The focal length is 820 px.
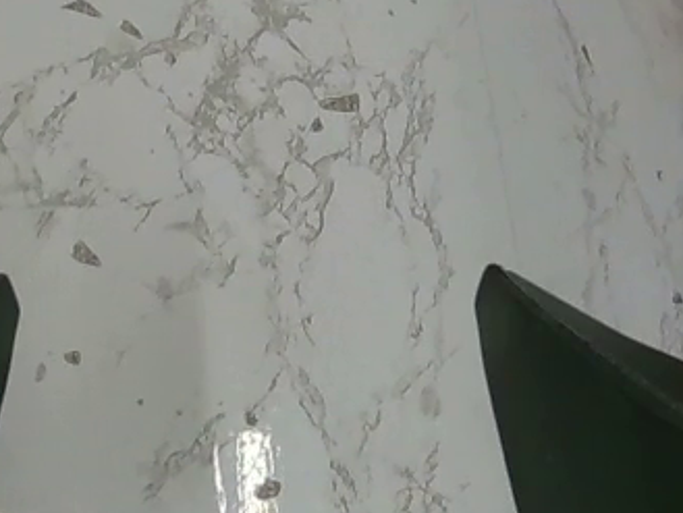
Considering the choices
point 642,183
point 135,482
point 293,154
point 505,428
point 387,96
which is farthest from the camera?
point 642,183

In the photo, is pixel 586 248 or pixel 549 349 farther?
pixel 586 248

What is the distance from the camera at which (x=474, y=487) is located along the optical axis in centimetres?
36.3

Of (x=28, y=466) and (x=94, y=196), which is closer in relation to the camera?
(x=28, y=466)

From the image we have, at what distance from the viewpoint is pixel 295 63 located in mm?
347

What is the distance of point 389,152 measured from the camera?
37.5 cm

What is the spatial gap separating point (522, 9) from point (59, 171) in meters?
0.329

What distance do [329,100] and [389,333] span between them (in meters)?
0.104

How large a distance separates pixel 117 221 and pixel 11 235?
38 mm

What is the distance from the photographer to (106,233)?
26.7 cm

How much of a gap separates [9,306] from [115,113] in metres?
0.151

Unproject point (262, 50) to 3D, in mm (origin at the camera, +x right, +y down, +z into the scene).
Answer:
(-33, -87, 336)

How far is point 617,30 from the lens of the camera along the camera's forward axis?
1.879ft

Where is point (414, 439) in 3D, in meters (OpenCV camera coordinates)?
(0.029, 0.074, 0.344)

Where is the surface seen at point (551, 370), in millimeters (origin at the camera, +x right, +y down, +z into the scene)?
(29, 16, 119)

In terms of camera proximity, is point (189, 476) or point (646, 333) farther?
point (646, 333)

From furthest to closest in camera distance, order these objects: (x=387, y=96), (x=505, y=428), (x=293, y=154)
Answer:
1. (x=387, y=96)
2. (x=293, y=154)
3. (x=505, y=428)

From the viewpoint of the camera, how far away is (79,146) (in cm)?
26.6

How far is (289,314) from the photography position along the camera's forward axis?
31.4cm

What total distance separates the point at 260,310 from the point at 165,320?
0.138 feet

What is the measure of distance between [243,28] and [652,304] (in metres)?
0.311

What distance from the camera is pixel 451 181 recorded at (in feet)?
1.320

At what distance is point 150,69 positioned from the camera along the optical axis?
0.294 meters
